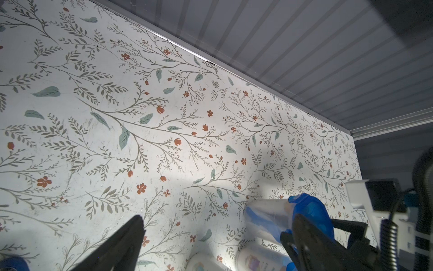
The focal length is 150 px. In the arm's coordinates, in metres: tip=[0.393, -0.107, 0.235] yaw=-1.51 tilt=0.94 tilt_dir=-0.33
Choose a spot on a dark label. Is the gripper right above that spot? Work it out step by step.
Dark label: at (254, 259)
Spot straight below the gripper: (160, 207)
Gap right in the image ~ 0.165 m
Gap up in the image ~ -0.081 m
Image right, in the arm's axes = (cos(yaw), sin(yaw)) = (cos(-1.51), sin(-1.51)) = (0.061, -0.998)
Image up, in the arm's axes = (-sin(yaw), cos(yaw)) = (0.998, 0.061)
Move = gap right * image right + gap up * image up = 0.165 * (0.061, -0.998) + (-0.081) * (0.998, 0.061) = (-0.071, -0.170) m
Target = tip + move = (0.393, -0.107) + (-0.071, -0.170) = (0.322, -0.277) m
Distance to move = sqrt((-0.071)**2 + (-0.170)**2) = 0.184 m
Lined up (within 0.02 m)? 0.184 >= 0.02, so no
